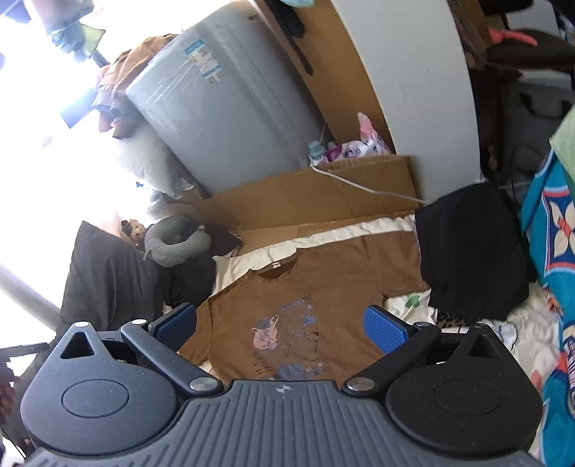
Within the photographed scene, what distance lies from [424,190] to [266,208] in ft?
1.856

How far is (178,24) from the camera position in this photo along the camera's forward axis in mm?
820

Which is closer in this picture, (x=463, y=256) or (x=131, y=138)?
(x=463, y=256)

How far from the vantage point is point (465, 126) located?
0.515 meters

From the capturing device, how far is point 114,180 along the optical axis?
101.0 centimetres

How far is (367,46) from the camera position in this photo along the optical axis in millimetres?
446

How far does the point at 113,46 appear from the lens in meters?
0.825

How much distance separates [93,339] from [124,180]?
1218 millimetres

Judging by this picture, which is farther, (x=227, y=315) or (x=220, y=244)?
(x=220, y=244)

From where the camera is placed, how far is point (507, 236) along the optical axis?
47.7 cm

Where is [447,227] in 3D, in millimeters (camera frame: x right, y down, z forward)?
(370, -37, 550)

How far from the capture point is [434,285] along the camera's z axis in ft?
1.727

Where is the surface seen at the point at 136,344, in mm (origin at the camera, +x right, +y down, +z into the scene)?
(-46, 31, 70)

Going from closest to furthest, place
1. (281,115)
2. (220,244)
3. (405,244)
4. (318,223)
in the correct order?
(405,244) → (281,115) → (318,223) → (220,244)

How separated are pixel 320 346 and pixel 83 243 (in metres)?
0.947

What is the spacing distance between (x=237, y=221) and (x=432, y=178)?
0.783 m

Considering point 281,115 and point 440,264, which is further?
point 281,115

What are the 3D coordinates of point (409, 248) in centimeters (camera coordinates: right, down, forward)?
(33.1, 1.1, 68.9)

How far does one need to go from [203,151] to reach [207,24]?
1.509 feet

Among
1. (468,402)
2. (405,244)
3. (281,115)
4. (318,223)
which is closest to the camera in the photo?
(468,402)

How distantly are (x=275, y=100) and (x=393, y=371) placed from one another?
86.8 centimetres

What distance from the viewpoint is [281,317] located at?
765 mm

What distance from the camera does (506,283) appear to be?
0.442 m
